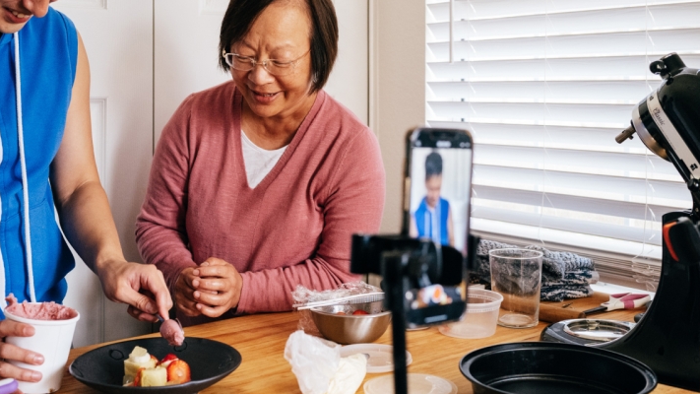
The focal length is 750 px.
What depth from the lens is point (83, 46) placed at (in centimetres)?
173

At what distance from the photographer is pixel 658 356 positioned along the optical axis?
1.33 meters

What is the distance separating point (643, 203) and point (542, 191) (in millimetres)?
301

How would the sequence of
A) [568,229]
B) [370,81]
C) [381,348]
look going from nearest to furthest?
1. [381,348]
2. [568,229]
3. [370,81]

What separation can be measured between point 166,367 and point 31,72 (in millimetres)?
752

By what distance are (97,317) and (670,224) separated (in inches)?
62.0

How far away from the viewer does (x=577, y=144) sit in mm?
2102

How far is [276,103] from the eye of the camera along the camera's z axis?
190 cm

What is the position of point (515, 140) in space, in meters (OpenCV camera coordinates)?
(0.49, -0.17, 2.25)

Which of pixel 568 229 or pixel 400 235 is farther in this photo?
pixel 568 229

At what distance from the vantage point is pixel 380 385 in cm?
125

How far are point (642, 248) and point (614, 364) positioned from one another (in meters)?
0.83

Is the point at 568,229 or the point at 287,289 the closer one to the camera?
the point at 287,289

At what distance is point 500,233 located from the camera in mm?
2336

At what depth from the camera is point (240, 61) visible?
1.86m

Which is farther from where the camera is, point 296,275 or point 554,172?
point 554,172

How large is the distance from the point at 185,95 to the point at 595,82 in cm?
118

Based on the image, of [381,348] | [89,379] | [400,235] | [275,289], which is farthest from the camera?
[275,289]

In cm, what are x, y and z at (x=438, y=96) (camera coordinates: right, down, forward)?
(29, -34, 249)

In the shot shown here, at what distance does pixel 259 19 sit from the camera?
6.04 feet

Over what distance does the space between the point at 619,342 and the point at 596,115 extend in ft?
2.78

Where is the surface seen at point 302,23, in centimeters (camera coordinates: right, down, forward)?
(-12, -44, 188)

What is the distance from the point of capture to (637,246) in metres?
2.00
